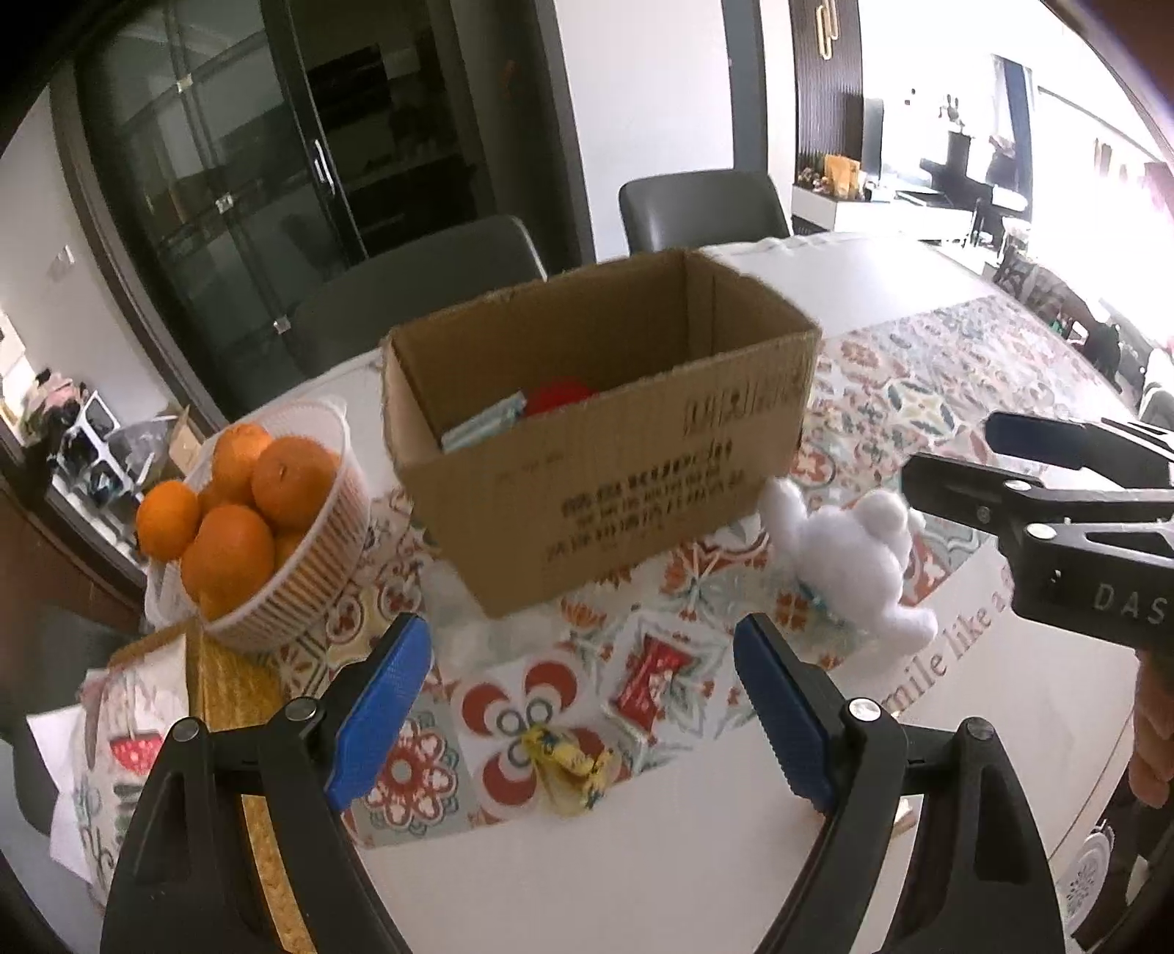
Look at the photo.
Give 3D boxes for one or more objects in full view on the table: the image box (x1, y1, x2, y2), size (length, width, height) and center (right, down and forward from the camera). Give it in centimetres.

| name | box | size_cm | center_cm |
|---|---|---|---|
| brown cardboard box | [384, 251, 820, 616] | [24.1, 15.8, 15.4] | [1.0, -3.9, 29.8] |
| yellow candy wrapper | [522, 726, 621, 816] | [5.3, 4.5, 2.7] | [-1.3, 16.3, 21.2] |
| red snack packet | [614, 636, 694, 733] | [5.2, 3.0, 1.9] | [3.7, 12.1, 24.5] |

